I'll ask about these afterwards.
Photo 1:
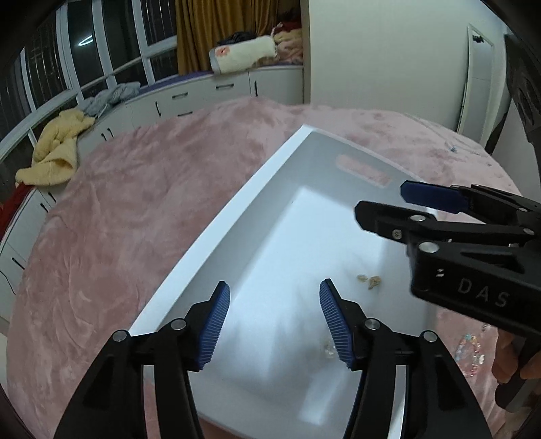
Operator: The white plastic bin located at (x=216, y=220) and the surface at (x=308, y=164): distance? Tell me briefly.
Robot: ~18 cm
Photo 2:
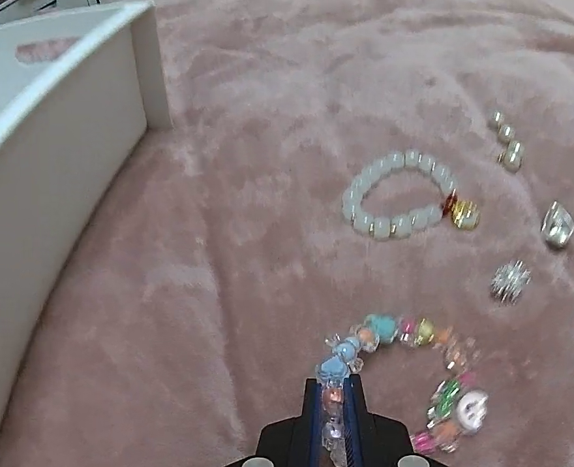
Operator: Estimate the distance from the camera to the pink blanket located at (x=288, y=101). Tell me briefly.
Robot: Approximately 27 cm.
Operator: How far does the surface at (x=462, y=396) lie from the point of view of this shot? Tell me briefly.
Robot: Estimated at 14 cm.
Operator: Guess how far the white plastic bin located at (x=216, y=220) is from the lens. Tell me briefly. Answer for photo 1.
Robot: Looks like 14 cm.
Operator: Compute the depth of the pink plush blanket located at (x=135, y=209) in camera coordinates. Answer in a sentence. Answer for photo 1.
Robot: I'd estimate 34 cm.
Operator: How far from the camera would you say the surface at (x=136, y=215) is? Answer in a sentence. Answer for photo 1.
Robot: Its depth is about 33 cm.
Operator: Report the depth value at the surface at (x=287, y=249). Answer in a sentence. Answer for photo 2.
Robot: The depth is 20 cm.
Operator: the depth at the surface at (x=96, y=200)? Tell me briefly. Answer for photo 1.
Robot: Somewhere near 37 cm.
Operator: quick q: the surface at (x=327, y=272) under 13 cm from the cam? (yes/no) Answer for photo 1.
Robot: No.
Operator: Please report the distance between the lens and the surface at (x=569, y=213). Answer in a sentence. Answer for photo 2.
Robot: I'd say 20 cm.
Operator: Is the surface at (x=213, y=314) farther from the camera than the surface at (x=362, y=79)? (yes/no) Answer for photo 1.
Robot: No.
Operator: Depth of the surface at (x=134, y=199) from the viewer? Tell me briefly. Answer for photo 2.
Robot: Roughly 23 cm.
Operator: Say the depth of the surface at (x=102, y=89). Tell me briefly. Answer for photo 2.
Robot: Depth: 20 cm.
